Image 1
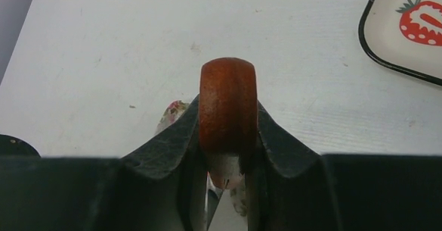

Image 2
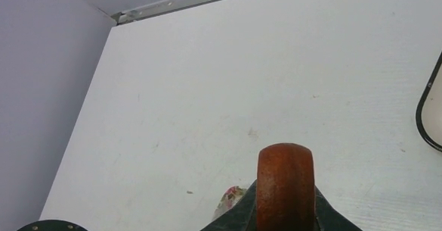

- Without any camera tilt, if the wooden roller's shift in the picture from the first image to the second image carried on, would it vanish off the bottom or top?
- bottom
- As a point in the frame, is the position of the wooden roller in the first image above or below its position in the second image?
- above
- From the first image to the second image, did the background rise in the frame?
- no
